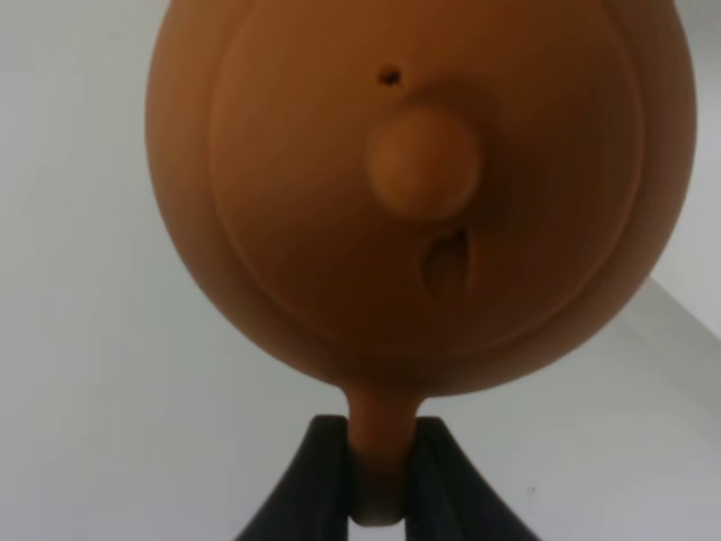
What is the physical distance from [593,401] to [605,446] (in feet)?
0.086

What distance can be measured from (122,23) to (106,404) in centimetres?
20.8

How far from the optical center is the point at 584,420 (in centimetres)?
40.2

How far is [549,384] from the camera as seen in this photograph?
1.327 ft

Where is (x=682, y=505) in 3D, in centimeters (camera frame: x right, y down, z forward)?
(18.6, 13.8, 39.8)

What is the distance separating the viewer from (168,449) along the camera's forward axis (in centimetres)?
38.8

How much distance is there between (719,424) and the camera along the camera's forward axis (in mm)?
404

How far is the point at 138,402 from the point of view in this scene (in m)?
0.383

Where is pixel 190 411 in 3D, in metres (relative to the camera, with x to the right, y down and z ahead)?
(-0.095, 0.082, 0.389)

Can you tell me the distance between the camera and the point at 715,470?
0.400m

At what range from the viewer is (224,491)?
1.308ft

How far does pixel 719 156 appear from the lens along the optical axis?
0.211 meters

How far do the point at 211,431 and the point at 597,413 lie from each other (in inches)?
8.83

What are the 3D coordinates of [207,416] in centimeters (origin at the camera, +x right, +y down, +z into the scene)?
(-8.6, 8.6, 39.2)

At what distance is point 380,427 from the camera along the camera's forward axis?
0.101 meters

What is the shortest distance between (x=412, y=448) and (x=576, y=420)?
0.329 metres

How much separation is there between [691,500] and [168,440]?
30.1 cm
